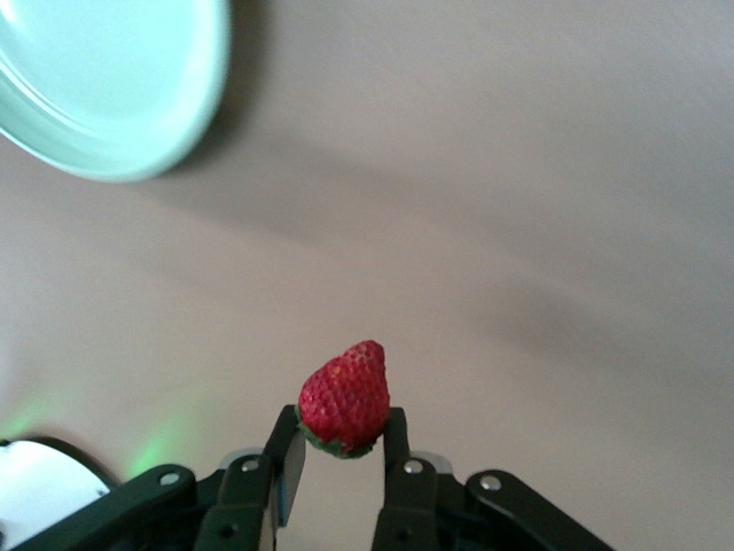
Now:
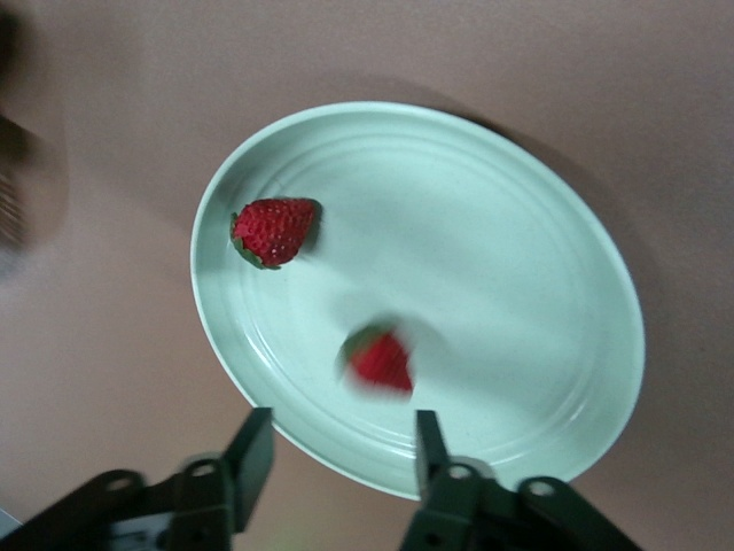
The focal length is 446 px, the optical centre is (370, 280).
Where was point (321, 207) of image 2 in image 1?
out of view
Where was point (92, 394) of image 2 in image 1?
out of view
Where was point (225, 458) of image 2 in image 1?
on the gripper
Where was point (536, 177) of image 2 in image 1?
out of view
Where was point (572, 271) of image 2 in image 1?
out of view
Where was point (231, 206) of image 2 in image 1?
out of view
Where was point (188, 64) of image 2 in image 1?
out of view
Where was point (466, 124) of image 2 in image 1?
out of view
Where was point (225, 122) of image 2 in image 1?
out of view
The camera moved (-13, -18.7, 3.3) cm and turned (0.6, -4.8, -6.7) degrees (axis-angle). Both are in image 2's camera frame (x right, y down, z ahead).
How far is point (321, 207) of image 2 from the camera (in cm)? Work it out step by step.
Match in image 1: out of view, so can't triangulate
Depth by eye ≈ 19.8 cm
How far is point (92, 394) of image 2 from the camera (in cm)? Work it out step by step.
Match in image 1: out of view, so can't triangulate
Depth by eye ≈ 37.8 cm
